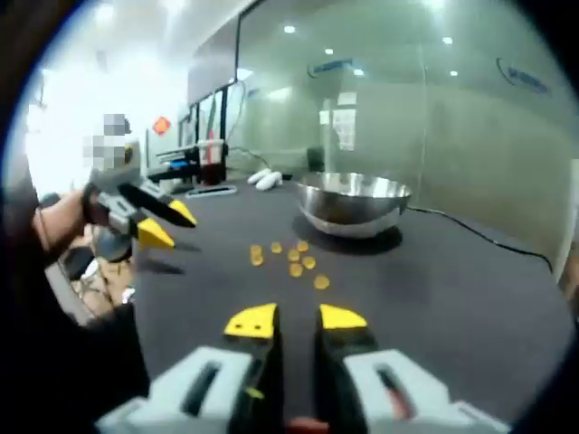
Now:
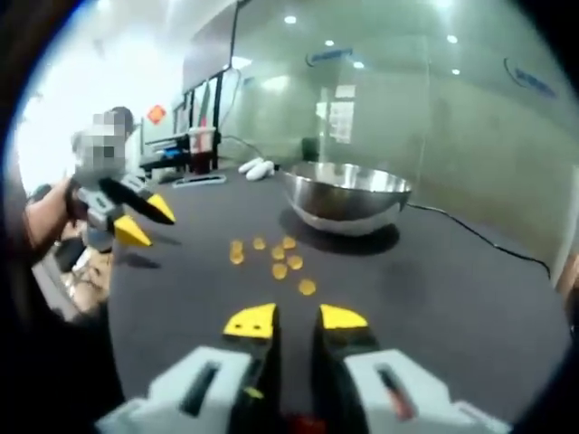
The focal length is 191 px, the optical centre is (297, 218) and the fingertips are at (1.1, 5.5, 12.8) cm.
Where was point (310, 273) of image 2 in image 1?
[323, 271]
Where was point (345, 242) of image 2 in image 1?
[352, 244]
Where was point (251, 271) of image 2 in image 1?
[270, 271]
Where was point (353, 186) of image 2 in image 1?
[357, 194]
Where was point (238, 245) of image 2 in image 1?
[257, 249]
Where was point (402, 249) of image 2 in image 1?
[405, 249]
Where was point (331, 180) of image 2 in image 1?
[338, 189]
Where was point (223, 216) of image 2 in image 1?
[239, 224]
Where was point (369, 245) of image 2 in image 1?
[374, 246]
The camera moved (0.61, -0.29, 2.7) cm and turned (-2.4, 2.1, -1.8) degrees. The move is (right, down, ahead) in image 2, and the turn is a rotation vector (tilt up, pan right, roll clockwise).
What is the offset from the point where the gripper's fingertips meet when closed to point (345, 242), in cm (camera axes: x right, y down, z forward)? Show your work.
Match in image 1: (352, 244)
Lens distortion: small
With the camera's turn undone = (352, 244) rotated by (2.4, -2.1, 1.8) degrees = (344, 237)
Parallax in y = 237 - 242 = -5 px, too small to triangulate
Estimated depth ≈ 26.5 cm
Right of the camera ≈ 6.8 cm
Down from the camera ≈ 3.4 cm
Offset = (right, down, depth) - fingertips = (6.8, 3.4, 26.5) - (1.1, 5.5, 12.8) = (5.7, -2.1, 13.7) cm
Would closing now pinch that exact spot? no
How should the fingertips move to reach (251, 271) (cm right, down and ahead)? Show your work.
Match in image 1: (270, 271)
Lens distortion: too large to triangulate
Estimated depth ≈ 19.3 cm
Right of the camera ≈ -5.0 cm
Down from the camera ≈ 5.6 cm
Offset = (right, down, depth) - fingertips = (-5.0, 5.6, 19.3) - (1.1, 5.5, 12.8) = (-6.1, 0.1, 6.5) cm
Would closing now pinch that exact spot? no
